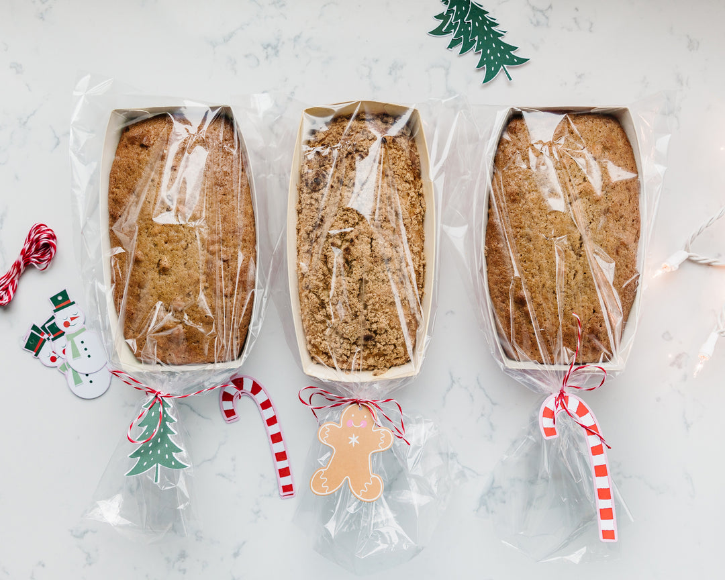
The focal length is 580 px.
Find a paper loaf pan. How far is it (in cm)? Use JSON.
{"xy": [428, 248], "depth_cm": 41.9}
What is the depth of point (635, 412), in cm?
46.1
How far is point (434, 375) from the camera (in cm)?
46.1
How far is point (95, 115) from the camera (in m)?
0.44
